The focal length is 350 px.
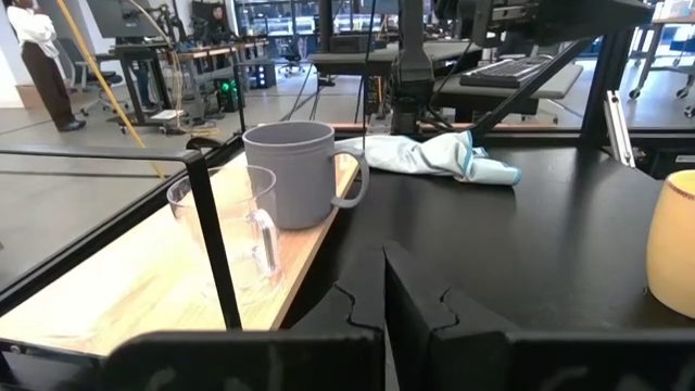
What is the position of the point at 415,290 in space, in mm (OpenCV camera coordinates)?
(13, 19, 72)

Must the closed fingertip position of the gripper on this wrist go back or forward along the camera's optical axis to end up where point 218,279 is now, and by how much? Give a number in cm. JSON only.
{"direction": "forward", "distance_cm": 5.7}

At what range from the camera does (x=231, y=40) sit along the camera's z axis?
4085 millimetres

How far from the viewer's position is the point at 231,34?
407.0 centimetres

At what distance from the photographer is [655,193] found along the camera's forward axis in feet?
1.597

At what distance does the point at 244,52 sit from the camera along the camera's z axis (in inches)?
170.19

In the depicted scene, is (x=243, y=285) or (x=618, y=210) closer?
(x=243, y=285)

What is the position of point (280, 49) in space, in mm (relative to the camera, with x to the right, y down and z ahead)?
(-870, -1873, 4386)

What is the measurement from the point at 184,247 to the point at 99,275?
69mm

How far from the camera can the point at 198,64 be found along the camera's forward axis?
405.5 centimetres

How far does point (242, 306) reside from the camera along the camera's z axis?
0.798 ft

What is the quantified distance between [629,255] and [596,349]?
16.67 inches

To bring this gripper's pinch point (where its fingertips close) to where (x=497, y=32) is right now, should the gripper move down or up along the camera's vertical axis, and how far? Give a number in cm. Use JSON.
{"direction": "up", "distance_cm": 18.1}

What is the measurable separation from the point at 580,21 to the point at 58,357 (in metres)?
0.479

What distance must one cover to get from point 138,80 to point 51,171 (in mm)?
1303

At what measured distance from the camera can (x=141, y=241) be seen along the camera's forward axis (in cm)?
34.2

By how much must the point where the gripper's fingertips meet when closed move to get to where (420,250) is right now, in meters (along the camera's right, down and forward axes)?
(0.068, 0.037, 0.278)

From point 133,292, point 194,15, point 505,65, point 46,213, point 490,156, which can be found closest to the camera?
point 133,292

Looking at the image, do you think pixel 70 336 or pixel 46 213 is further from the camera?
pixel 46 213

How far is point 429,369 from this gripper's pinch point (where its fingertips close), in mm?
50

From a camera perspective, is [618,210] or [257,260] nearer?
[257,260]

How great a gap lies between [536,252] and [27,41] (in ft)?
16.368

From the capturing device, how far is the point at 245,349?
0.035 m

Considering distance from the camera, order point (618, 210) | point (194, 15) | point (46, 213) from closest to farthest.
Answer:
point (618, 210), point (46, 213), point (194, 15)

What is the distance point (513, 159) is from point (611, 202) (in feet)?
0.612

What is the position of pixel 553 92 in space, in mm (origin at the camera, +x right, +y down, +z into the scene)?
(488, -255, 837)

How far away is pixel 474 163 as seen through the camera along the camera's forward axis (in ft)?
1.781
